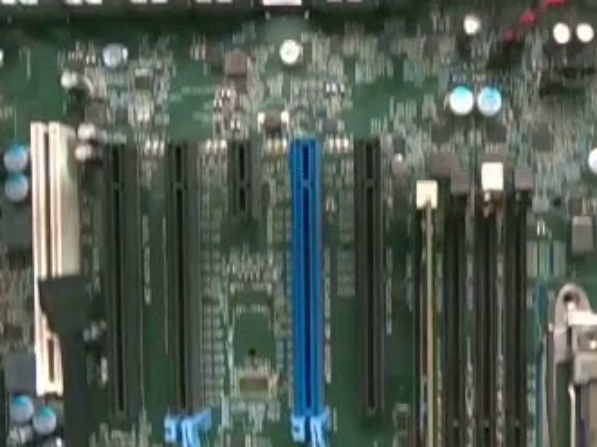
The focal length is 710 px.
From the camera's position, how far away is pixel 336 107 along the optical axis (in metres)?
0.240

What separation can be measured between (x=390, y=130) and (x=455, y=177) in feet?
0.107

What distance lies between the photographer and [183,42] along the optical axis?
0.247 m

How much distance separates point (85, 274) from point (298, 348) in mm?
77

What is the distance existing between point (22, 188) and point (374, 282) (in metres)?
0.118

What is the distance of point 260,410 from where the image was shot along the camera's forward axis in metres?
0.238

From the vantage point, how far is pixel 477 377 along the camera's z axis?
0.227 meters

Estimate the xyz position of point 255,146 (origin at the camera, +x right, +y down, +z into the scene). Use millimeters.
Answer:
(-13, -24, 236)

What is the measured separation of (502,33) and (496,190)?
0.055m

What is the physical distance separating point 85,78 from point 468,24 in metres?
0.127

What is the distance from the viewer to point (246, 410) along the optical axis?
0.784 feet

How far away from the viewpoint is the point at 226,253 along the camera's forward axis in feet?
0.795

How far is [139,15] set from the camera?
0.247m

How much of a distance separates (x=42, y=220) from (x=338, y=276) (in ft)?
0.312

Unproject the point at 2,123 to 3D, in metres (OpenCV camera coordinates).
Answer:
(-0.098, -0.033, 0.253)

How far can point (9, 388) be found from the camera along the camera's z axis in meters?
0.244

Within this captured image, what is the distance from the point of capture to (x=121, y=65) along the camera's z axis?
0.814 feet

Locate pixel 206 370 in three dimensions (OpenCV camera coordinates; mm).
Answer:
(-30, 50, 241)
